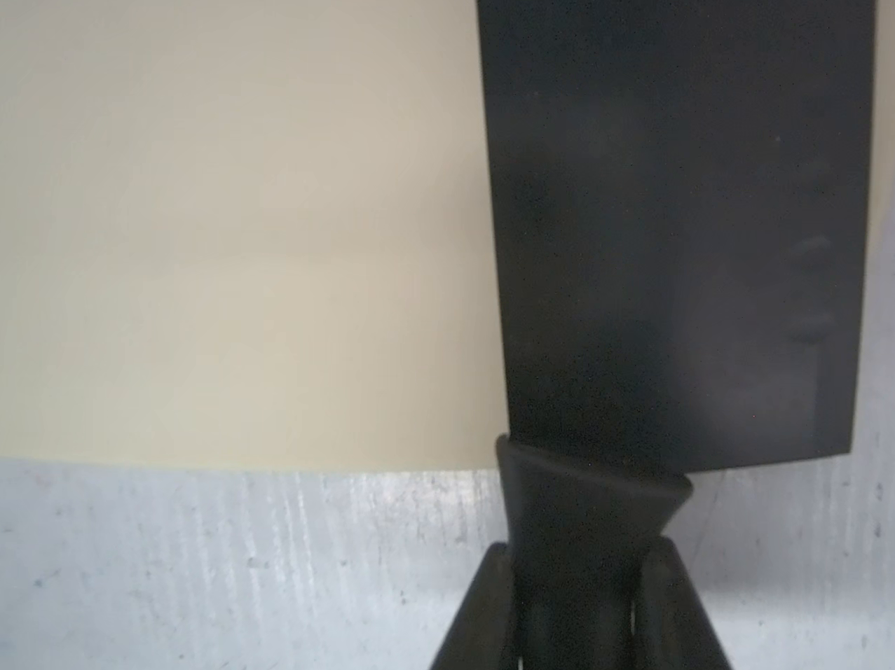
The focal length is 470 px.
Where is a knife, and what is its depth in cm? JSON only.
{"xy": [676, 176], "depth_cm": 8.7}
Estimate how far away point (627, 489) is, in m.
0.082
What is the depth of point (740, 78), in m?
0.083
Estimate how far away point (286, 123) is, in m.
0.090
